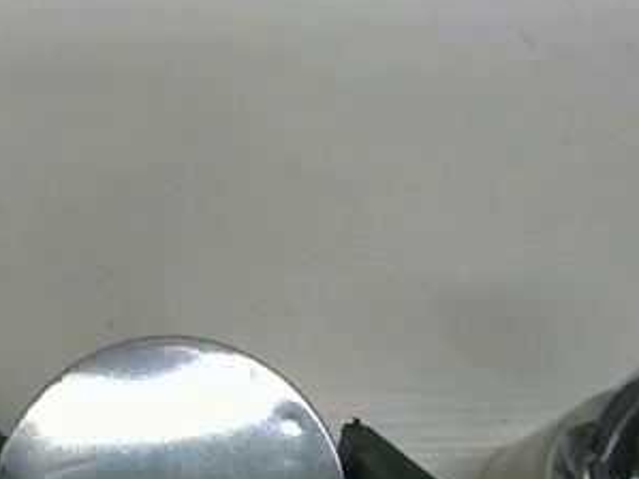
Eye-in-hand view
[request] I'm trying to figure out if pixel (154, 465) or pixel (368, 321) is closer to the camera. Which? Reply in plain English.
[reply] That's pixel (154, 465).
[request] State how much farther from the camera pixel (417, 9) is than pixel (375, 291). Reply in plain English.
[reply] Roughly 0.059m farther from the camera.
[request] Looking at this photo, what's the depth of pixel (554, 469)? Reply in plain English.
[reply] Around 0.232m.
